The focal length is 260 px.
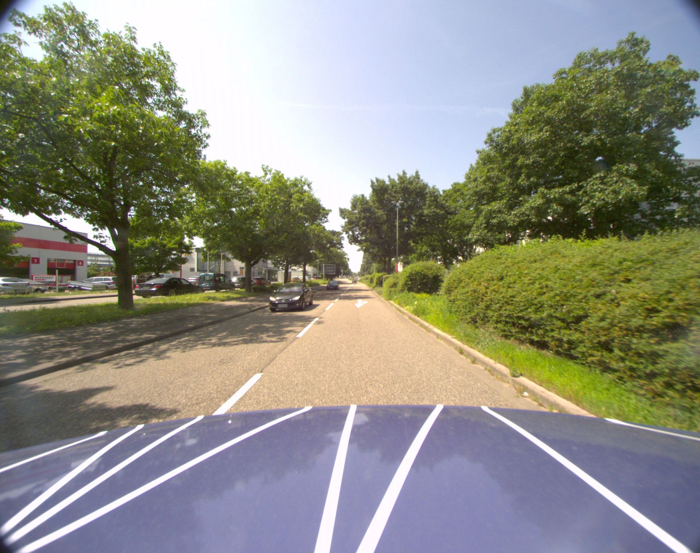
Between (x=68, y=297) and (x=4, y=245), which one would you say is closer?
(x=4, y=245)

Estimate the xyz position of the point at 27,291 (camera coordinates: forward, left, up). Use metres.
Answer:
(18.04, 22.33, -1.02)

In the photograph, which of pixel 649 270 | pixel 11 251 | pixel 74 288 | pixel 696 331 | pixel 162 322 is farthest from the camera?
pixel 74 288

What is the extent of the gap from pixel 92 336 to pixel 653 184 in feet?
85.1

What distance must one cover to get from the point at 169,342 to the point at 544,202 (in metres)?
18.3

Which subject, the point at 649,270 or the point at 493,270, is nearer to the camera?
the point at 649,270

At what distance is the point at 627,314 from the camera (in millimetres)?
2812

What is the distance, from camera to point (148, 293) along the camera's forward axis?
15985 millimetres

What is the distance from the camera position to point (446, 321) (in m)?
6.80

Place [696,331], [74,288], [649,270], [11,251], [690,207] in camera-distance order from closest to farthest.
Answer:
[696,331]
[649,270]
[690,207]
[11,251]
[74,288]

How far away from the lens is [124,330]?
798 centimetres

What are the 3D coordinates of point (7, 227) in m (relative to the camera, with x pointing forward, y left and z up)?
(14.17, 18.57, 2.65)

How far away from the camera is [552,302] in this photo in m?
3.81

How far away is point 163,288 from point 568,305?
1986 cm

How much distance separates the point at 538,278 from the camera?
455 centimetres

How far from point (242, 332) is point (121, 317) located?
5147 mm

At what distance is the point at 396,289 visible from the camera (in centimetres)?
1594

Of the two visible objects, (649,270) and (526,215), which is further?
(526,215)

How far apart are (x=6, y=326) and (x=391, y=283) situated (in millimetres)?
15856

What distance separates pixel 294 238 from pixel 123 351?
21249 mm

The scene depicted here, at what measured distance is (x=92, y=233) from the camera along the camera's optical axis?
34.5 feet

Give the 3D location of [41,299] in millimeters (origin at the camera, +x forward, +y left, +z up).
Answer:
(16550, 19594, -1454)

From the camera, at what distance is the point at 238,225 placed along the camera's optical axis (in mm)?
16854
